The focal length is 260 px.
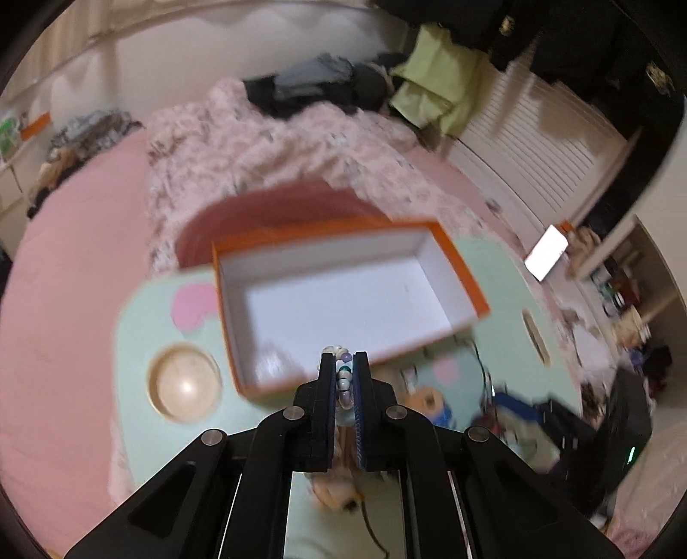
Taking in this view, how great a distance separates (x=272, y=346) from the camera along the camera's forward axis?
0.239m

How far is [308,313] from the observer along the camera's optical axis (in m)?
0.264

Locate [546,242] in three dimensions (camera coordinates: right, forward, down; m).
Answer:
(0.595, 0.597, -0.147)

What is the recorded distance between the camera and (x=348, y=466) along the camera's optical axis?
16.0 cm

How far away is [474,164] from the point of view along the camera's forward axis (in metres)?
0.874

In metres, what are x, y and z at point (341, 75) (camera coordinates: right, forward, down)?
(-0.005, 0.786, -0.856)

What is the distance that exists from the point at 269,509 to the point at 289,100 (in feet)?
3.368

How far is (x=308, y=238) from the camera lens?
0.241 meters

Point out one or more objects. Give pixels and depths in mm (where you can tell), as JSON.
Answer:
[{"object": "bead bracelet", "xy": [342, 379]}, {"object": "orange box", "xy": [468, 284], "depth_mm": 257}]

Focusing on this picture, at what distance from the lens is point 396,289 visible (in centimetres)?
30.2

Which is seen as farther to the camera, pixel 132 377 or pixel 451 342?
pixel 451 342

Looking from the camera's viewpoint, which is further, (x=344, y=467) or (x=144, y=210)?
(x=144, y=210)

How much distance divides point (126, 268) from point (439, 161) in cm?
113.3

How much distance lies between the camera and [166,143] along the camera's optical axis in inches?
24.98

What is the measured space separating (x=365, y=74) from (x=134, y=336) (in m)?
1.184

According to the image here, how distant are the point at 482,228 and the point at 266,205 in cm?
51.3

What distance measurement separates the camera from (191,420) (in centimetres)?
18.9

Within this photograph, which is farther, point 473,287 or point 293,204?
point 293,204
